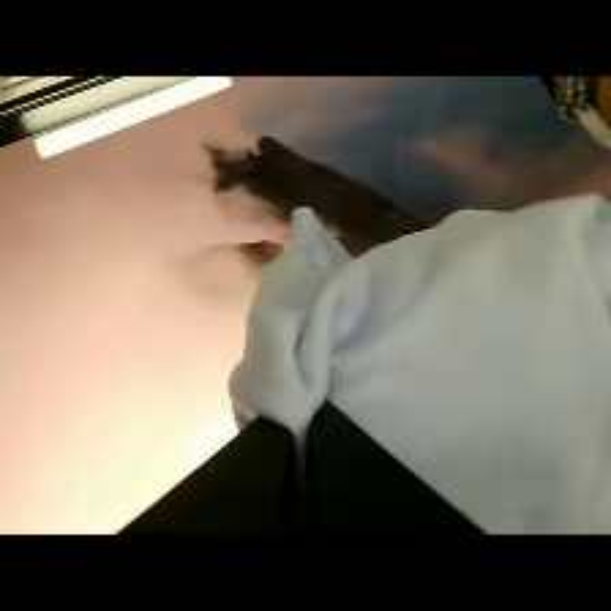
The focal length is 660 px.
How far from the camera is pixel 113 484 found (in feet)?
2.067

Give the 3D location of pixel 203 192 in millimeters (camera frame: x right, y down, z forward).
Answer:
(-86, -129, 685)

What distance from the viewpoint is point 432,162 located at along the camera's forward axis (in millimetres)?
695

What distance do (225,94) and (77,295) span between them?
262 mm

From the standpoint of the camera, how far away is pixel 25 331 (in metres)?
0.676

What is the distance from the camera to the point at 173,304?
677 mm

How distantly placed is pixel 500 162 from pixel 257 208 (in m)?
0.266

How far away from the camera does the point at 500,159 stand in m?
0.703

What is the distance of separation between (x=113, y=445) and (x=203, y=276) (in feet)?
0.630

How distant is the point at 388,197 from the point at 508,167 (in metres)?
0.137

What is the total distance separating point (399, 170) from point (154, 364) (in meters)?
0.327

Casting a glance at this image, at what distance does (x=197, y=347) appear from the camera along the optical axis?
670 millimetres

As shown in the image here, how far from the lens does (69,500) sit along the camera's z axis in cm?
62.2

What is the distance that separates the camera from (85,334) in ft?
2.262

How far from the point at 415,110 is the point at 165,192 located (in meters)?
0.280

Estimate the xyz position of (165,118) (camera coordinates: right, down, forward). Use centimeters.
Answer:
(-12.7, -20.9, 69.2)

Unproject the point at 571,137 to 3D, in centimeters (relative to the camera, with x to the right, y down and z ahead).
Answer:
(31.2, -19.4, 71.4)

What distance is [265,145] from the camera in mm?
687
